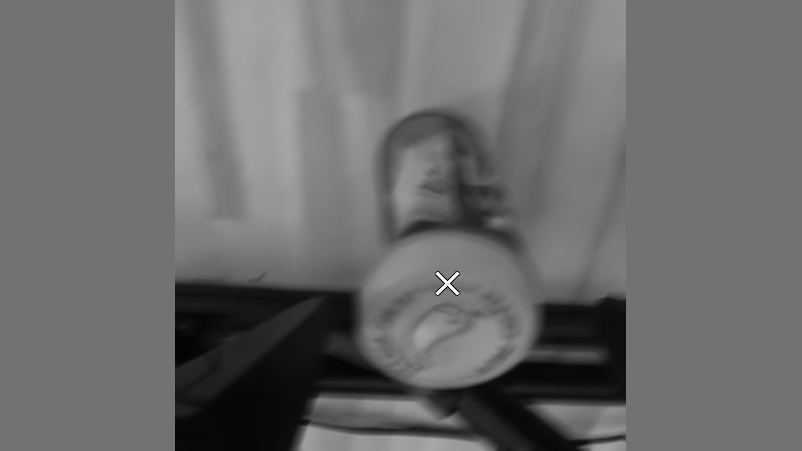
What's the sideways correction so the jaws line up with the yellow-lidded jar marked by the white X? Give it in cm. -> 0.5 centimeters to the left
